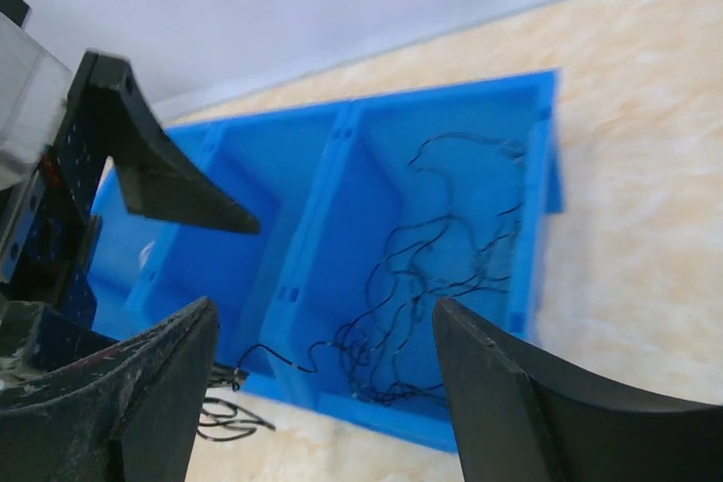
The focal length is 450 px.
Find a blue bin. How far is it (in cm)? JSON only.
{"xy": [399, 187], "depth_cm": 41.4}
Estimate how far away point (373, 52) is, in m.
0.59
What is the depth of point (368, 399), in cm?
34.5
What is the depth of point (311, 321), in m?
0.31
